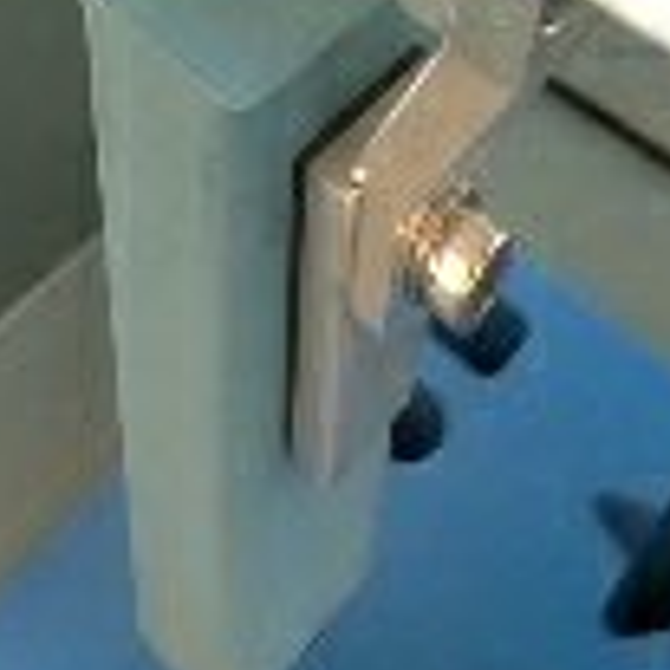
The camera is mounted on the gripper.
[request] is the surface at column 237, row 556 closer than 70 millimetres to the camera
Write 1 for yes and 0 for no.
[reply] 0
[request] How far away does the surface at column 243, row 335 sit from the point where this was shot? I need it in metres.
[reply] approx. 0.128 metres
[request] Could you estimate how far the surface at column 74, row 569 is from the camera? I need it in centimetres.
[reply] approx. 23.1 centimetres
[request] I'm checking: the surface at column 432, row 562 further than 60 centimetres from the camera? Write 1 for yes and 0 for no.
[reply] 0
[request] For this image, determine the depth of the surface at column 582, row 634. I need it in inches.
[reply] approx. 9.1 inches
